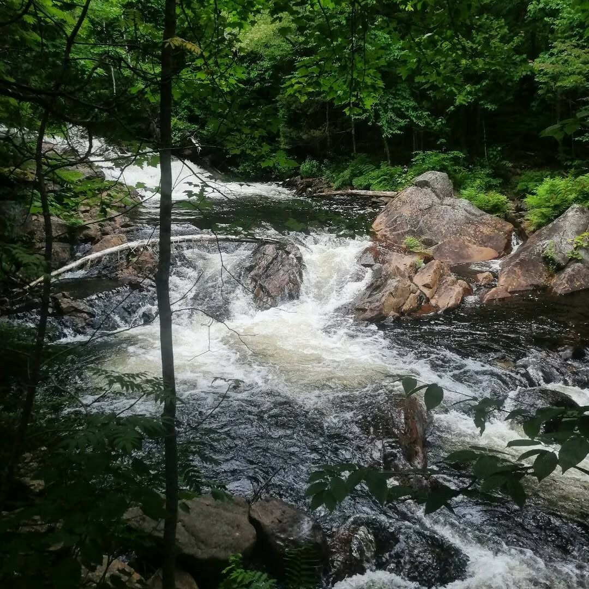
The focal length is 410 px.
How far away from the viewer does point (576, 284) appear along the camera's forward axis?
362 inches

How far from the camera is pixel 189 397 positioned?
6.10 metres

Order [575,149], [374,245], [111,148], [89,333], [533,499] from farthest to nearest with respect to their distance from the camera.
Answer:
[575,149]
[374,245]
[89,333]
[533,499]
[111,148]

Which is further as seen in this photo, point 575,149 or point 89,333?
point 575,149

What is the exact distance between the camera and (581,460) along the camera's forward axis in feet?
3.30

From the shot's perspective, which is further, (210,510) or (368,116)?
(368,116)

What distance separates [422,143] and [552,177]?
20.2ft

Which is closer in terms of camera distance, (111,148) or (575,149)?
(111,148)

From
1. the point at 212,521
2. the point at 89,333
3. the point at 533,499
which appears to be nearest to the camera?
the point at 212,521

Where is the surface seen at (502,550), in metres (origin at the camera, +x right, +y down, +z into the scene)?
(1.90, 2.35, 3.78)

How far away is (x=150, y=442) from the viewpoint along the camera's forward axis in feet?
16.5

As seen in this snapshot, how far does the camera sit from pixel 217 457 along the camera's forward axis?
4.91 meters

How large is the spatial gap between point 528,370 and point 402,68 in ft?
17.7

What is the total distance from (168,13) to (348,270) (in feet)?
27.4

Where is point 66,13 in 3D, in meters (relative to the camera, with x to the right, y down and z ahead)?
(-1.58, -1.95, 2.86)

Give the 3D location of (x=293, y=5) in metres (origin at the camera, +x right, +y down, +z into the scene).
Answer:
(-0.01, -1.84, 2.63)

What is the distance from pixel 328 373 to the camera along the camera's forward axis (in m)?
6.76

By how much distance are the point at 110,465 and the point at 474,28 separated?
3.27 metres

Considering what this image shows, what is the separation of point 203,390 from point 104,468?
481 cm

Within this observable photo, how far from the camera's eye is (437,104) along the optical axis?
59.3ft

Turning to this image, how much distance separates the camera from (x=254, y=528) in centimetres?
365

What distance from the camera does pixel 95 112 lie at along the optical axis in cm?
199

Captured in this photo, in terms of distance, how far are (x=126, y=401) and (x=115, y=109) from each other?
16.2ft
